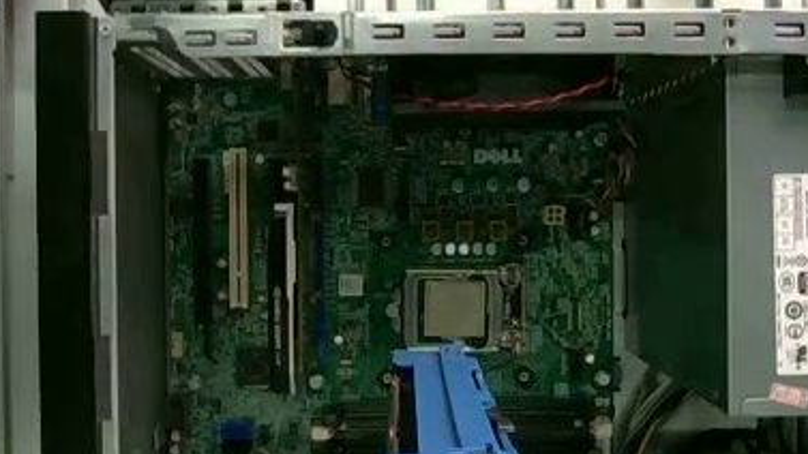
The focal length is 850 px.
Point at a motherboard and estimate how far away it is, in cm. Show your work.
Location: (350, 221)
Opposite edges: (170, 301), (618, 301)
Size in the image = 618 - 170 = 448 px
Actual size ≈ 24.4 cm
Depth = focal length × actual size / size in the image = 850 × 24.4 / 448 = 46.3 cm
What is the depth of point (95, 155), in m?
0.309
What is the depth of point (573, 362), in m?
0.464
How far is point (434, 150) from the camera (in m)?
0.462
